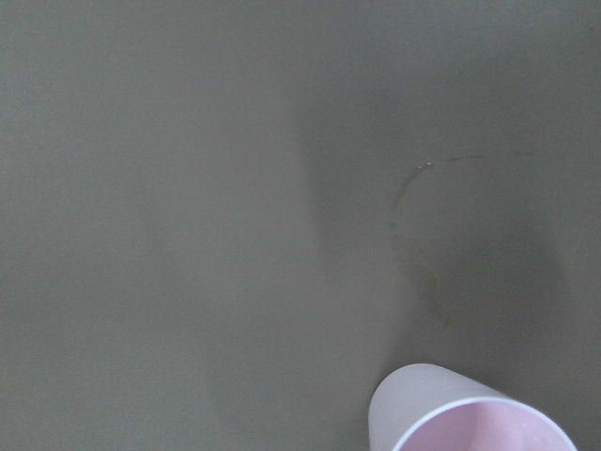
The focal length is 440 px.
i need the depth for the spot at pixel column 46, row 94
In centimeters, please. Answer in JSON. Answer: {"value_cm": 24}
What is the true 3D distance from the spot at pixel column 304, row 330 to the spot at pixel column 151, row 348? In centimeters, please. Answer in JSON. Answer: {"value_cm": 8}
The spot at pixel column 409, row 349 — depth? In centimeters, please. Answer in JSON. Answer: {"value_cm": 23}
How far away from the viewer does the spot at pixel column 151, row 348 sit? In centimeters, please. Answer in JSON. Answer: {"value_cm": 23}
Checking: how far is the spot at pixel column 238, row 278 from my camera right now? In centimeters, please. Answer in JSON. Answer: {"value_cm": 24}
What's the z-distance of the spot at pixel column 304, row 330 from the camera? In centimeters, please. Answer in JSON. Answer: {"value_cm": 23}
